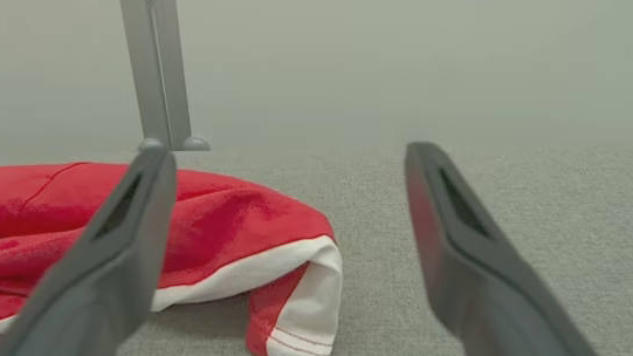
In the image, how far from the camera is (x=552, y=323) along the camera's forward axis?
2.90 inches

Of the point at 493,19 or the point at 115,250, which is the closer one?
the point at 115,250

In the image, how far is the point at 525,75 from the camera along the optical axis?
0.774 metres

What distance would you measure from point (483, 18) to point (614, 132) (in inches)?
9.59

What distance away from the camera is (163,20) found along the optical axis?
74.5 cm

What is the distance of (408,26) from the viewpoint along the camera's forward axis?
0.745 metres

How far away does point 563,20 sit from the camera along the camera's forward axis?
73.9 cm

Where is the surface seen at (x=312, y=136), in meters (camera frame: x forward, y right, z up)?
(0.813, -0.004, 0.058)

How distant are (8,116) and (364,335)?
28.36 inches

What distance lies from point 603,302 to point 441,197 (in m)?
0.276

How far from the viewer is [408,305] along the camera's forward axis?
1.064 ft

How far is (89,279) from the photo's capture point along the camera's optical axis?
7.9cm

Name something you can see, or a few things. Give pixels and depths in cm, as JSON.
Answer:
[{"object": "white leg hem", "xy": [300, 330], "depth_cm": 28.4}]

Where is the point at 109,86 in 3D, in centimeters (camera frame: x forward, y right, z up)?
(79.2, -29.2, 12.9)

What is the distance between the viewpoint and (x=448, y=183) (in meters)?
0.098

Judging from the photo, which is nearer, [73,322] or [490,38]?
[73,322]

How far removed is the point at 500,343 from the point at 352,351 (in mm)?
232

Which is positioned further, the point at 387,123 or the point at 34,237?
the point at 387,123
